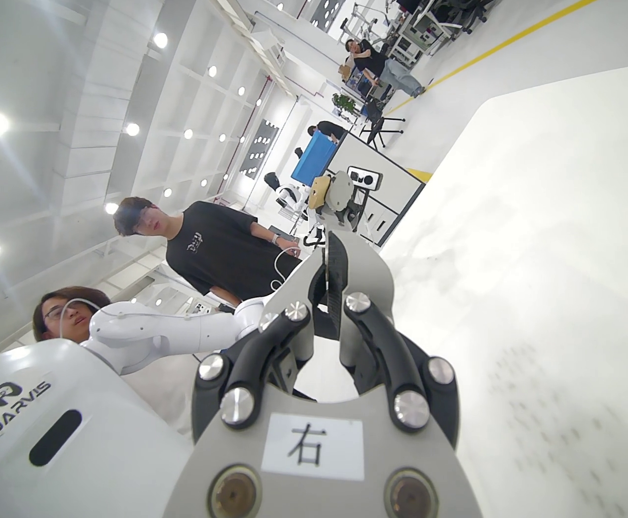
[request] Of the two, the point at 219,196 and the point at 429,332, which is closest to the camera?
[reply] the point at 429,332
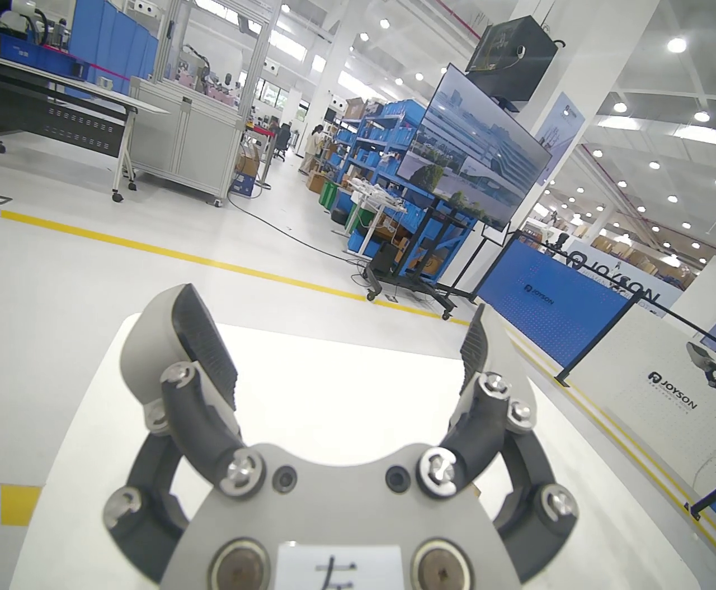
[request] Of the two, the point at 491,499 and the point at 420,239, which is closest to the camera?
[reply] the point at 491,499
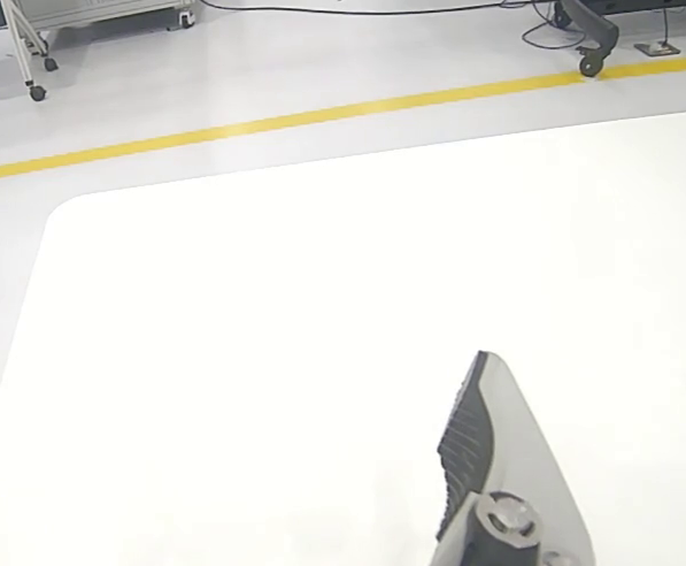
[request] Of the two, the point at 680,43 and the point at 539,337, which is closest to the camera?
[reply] the point at 539,337
